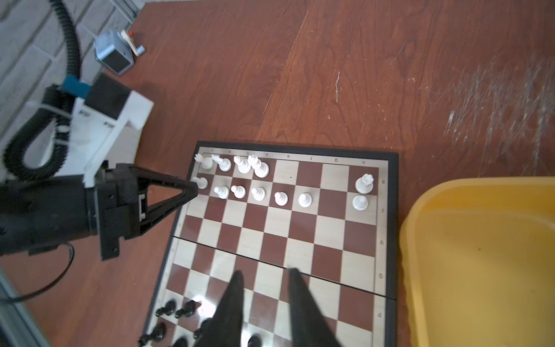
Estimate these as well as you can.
<question>Relative to point (87,90), how far back does point (463,143) sit? (Unit: cm) A rough figure will do.</question>
<answer>Roughly 6 cm</answer>
<question>Checking: how far is point (140,110) from my camera right now? (Unit: cm) A rough figure will do.</question>
<answer>Roughly 19 cm</answer>
<question>Let me know whether point (408,205) is farther from the camera than 14 cm.</question>
<answer>Yes</answer>
